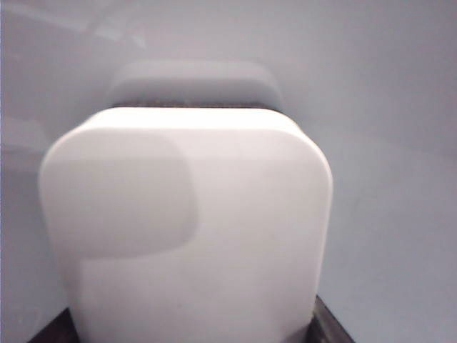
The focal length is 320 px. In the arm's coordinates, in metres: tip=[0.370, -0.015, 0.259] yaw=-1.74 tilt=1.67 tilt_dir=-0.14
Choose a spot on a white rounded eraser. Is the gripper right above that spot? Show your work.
White rounded eraser: pixel (188, 228)
Going straight down, the gripper lands at: (202, 296)
Offset right in the picture ≈ -0.009 m
Offset up in the picture ≈ -0.013 m, after correcting for the viewing angle (in raw pixels, the point is above the landing spot)
Picture right, in the arm's axes = (cos(yaw), sin(yaw)) = (cos(-1.74), sin(-1.74)) = (-0.168, -0.986)
Picture up, in the arm's axes = (-sin(yaw), cos(yaw)) = (0.986, -0.168)
Move = offset right · picture right + offset up · picture up = -0.009 · (-0.168, -0.986) + (-0.013) · (0.986, -0.168) = (-0.011, 0.011) m
Goal = tip + move = (0.370, -0.015) + (-0.011, 0.011) = (0.359, -0.004) m
Length of the move = √((-0.011)² + 0.011²) = 0.016 m
Lined up (within 0.02 m)? 0.016 < 0.02, so yes
